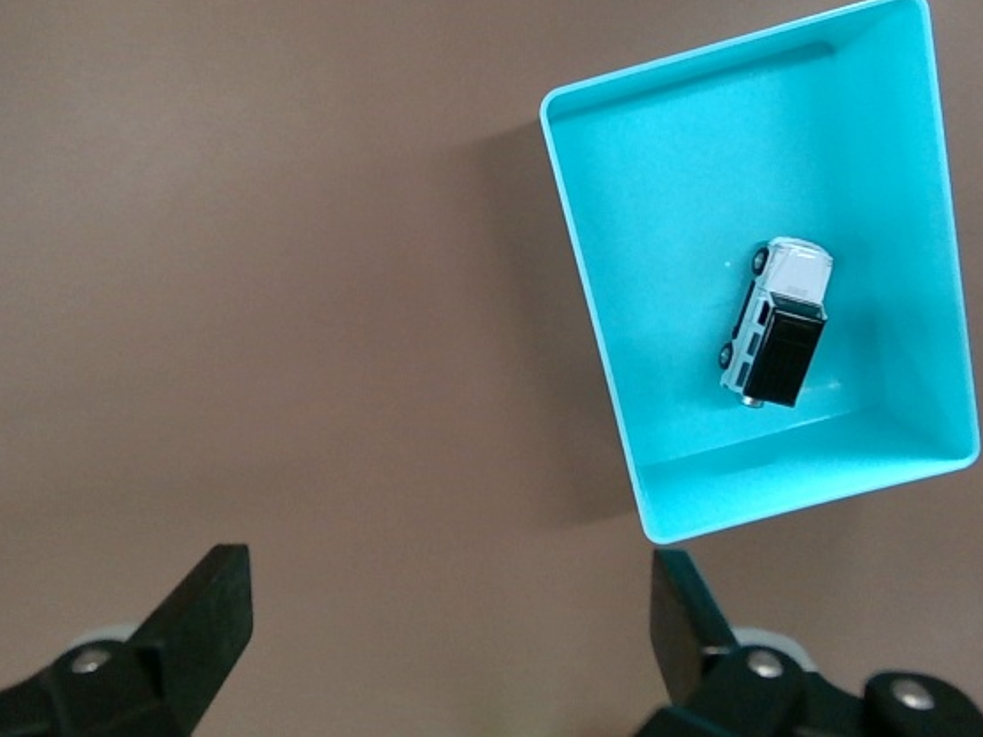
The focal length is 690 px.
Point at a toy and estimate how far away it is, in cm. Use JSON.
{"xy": [768, 356], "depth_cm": 50.5}
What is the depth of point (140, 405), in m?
0.561
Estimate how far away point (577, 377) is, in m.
0.562
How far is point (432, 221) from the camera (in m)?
0.532
